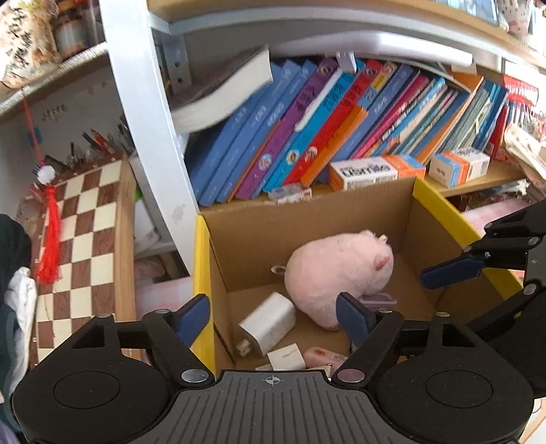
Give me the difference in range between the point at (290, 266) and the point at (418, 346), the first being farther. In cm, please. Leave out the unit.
17.3
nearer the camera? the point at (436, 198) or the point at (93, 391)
point at (93, 391)
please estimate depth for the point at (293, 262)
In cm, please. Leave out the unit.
25.3
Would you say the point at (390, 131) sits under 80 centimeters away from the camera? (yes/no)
yes
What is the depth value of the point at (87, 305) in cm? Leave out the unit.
20.7
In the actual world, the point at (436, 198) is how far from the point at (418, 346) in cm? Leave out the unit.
20.1
